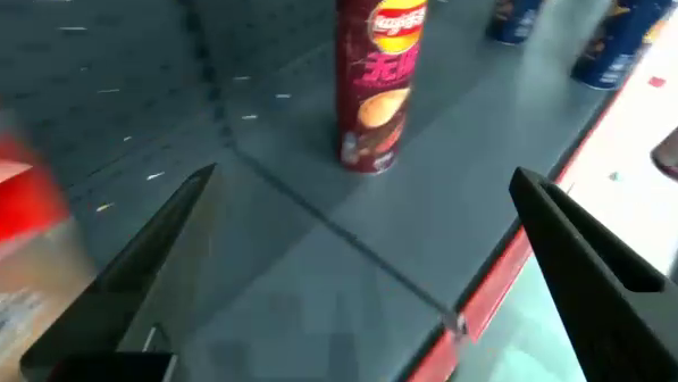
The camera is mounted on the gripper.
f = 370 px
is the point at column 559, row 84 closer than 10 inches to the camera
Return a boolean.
False
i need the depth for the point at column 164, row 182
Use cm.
The camera is 38.2 centimetres from the point at column 164, row 182.
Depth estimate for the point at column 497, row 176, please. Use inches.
The depth is 15.6 inches.
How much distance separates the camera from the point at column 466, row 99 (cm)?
Its depth is about 48.7 centimetres.
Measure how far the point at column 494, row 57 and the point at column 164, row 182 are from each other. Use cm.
48.3 centimetres or so.
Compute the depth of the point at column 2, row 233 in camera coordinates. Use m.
It's about 0.196 metres away.
